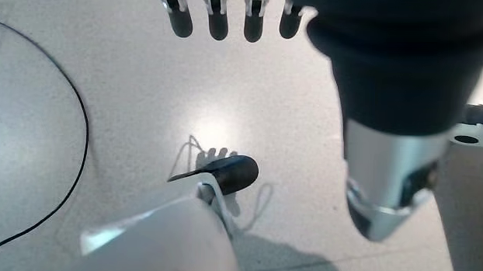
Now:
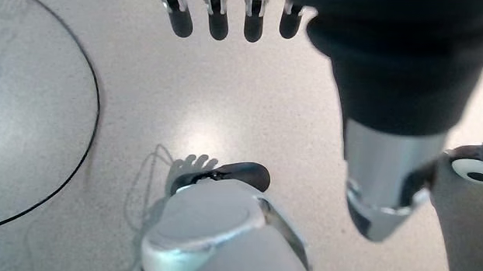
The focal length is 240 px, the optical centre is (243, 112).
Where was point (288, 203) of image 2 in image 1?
[279, 189]
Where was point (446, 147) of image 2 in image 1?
hidden
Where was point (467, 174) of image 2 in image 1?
[455, 137]
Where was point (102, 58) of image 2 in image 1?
[81, 75]
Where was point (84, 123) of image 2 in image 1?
[73, 140]
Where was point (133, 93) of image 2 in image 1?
[115, 105]
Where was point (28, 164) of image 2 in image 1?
[27, 186]
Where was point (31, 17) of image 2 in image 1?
[7, 45]
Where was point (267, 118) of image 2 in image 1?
[250, 110]
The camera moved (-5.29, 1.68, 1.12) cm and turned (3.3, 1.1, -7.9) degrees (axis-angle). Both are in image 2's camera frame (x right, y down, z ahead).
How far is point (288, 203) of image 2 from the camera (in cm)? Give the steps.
Same point in image 1: (279, 189)
Lens distortion: small
With the camera's turn undone = (279, 189) rotated by (-3.3, -1.1, 7.9) degrees = (263, 208)
Parallax in x = 263 − 288 = -25 px
Pixels from centre = 263 − 243 = 20 px
Depth = (focal length × move right − pixels from centre × move ahead) / parallax = (240 × (-5.29) − 20 × 1.12) / (-25) = (-1269.6 − 22.4) / (-25) = -1292 / (-25) = 51.7 cm
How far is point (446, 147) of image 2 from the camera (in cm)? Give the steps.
Same point in image 1: hidden, so can't triangulate
Depth by eye ≈ 66.0 cm
